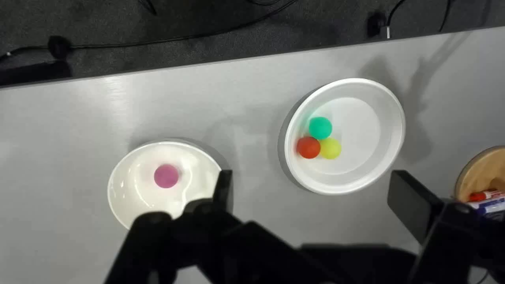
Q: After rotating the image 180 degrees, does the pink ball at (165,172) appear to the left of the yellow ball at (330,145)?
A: no
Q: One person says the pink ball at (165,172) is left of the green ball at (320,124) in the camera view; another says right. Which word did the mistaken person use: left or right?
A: right
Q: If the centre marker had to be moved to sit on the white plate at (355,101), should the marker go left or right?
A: right
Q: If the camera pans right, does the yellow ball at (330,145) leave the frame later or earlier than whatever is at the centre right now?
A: later
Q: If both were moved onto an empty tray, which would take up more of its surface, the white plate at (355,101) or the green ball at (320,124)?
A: the white plate
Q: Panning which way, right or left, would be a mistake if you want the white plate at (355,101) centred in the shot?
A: left
